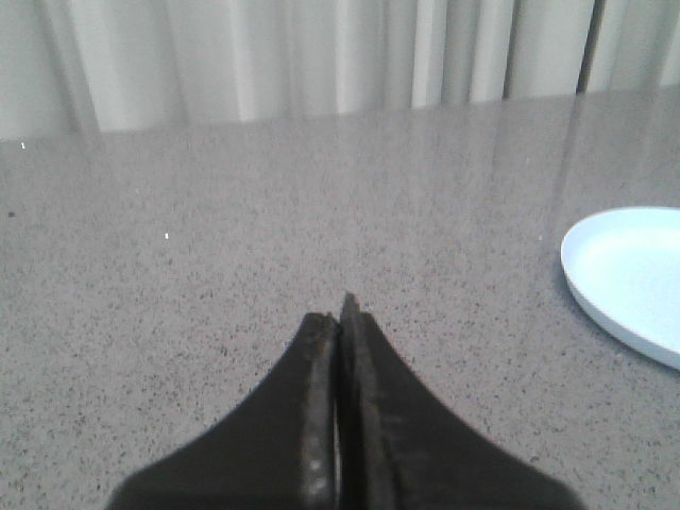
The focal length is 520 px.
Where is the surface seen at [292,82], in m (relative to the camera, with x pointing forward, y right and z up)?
(0.713, -0.066, 0.204)

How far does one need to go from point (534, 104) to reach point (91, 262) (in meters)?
0.598

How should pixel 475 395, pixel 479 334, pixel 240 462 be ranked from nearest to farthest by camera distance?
pixel 240 462, pixel 475 395, pixel 479 334

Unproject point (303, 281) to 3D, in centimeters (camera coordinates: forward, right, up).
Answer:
(39.9, -2.9, -3.8)

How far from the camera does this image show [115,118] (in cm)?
68.0

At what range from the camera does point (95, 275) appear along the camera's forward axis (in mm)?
414

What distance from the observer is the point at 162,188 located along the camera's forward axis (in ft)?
1.784

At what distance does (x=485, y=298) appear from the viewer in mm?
375

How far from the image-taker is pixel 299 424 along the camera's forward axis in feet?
0.238

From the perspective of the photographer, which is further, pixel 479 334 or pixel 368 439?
pixel 479 334

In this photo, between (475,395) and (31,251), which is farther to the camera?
(31,251)

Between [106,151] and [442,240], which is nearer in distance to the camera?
[442,240]

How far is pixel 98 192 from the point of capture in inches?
21.21

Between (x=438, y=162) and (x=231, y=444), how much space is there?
53.8 centimetres

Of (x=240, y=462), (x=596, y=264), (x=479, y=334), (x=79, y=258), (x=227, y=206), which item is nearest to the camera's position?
(x=240, y=462)

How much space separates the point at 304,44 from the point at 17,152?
1.242 ft

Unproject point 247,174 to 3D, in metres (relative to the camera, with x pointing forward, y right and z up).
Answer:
(0.565, -0.102, 0.061)

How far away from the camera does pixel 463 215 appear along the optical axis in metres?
0.478

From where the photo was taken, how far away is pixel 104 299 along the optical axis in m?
0.388

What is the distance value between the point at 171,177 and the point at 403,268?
293 mm

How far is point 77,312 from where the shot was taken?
37.5cm

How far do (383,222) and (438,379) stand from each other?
0.187 m

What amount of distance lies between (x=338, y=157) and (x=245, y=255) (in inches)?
8.38
